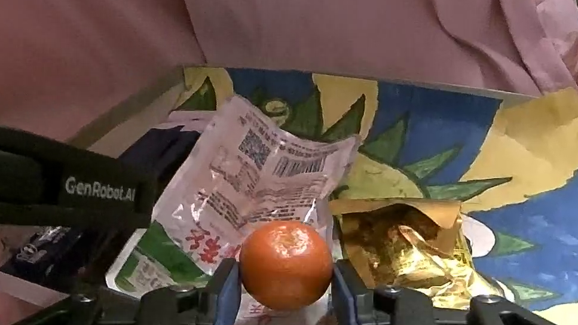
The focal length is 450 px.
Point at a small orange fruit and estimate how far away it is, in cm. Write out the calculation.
Position in the image: (285, 263)
Opposite edges: (280, 221), (292, 311)
Apparent size = sqrt((292 - 280)**2 + (311 - 221)**2) = 91 px
Actual size ~ 2.8 cm
Depth = focal length * actual size / apparent size = 450 * 2.8 / 91 = 13.8 cm
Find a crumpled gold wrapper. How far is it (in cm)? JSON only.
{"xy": [406, 247], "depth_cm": 18.5}
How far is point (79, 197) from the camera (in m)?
0.090
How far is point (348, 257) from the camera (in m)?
0.193
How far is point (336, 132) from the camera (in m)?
0.329
